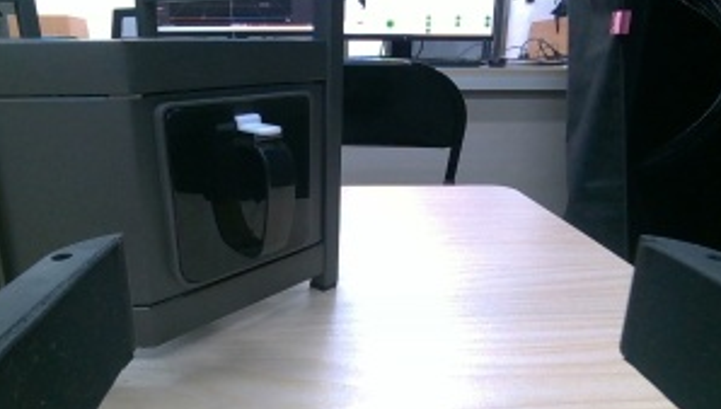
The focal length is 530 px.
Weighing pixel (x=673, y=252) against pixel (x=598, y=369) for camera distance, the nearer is pixel (x=673, y=252).
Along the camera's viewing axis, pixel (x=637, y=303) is 3.9 in out.
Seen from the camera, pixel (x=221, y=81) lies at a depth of 9.8 in.
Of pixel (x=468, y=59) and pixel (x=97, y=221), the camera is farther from pixel (x=468, y=59).
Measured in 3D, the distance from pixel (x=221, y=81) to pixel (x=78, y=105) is 2.6 in.
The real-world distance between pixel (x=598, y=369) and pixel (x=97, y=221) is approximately 10.1 in.
